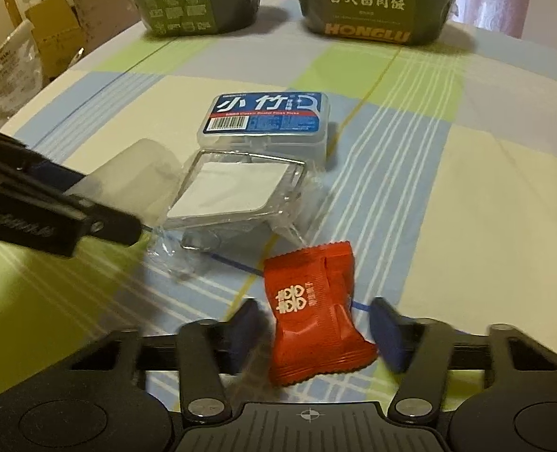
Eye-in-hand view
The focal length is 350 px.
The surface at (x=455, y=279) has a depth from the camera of 167 mm.
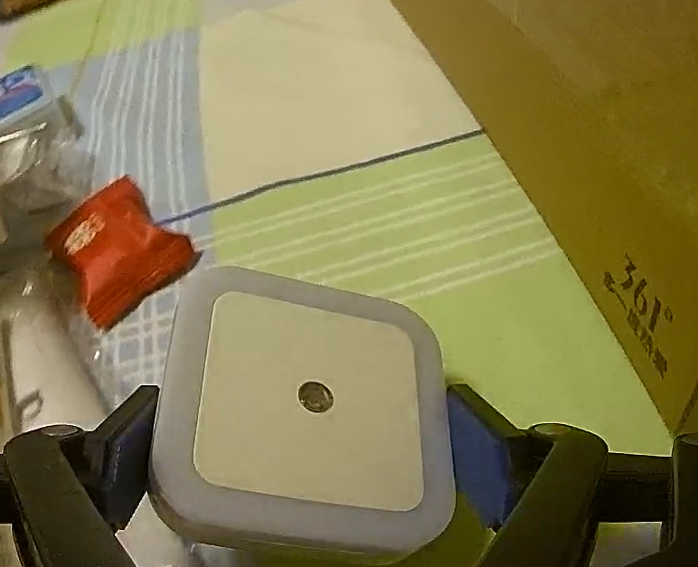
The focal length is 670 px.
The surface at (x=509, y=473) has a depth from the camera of 100 mm.
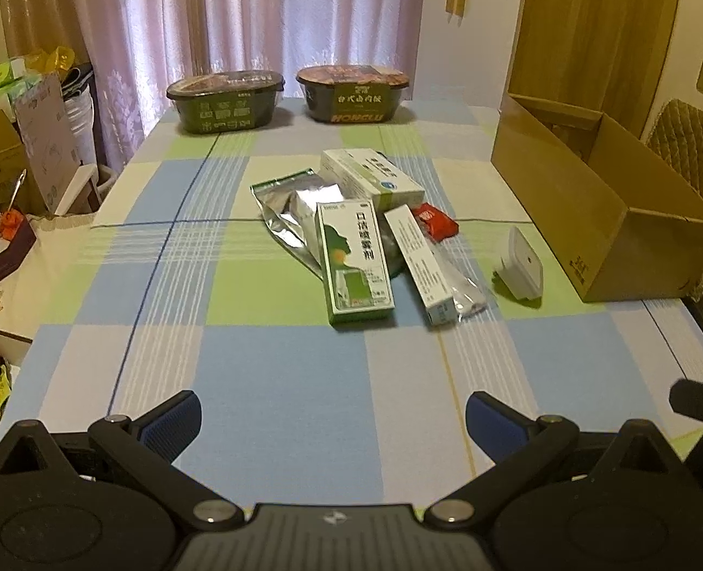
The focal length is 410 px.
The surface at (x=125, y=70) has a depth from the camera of 1297 mm.
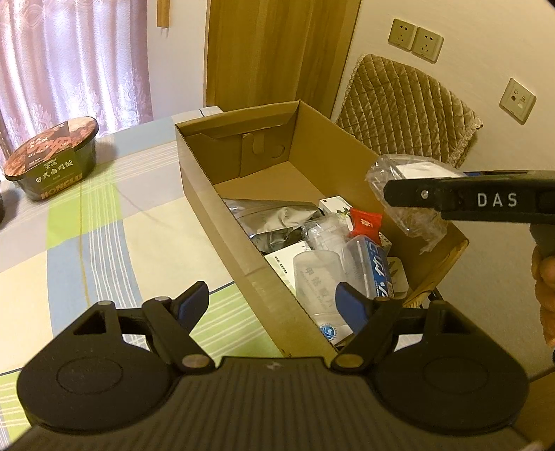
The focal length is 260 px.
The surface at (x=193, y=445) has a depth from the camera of 34 mm.
